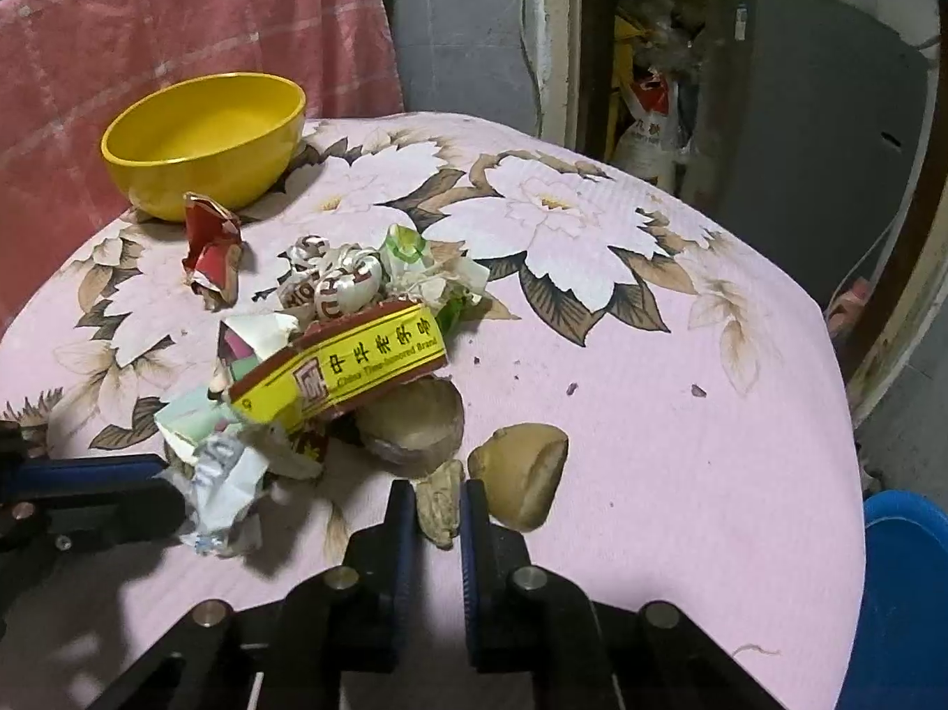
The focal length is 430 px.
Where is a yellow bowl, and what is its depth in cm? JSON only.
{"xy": [205, 142], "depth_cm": 25.7}
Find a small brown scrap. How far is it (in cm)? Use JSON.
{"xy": [439, 508], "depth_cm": 11.8}
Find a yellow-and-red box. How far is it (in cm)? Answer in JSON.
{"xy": [344, 372], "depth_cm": 10.5}
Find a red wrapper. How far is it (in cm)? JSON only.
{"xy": [212, 253], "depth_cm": 18.3}
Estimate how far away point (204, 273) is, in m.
0.174
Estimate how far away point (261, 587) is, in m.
0.104
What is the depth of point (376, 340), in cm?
10.9
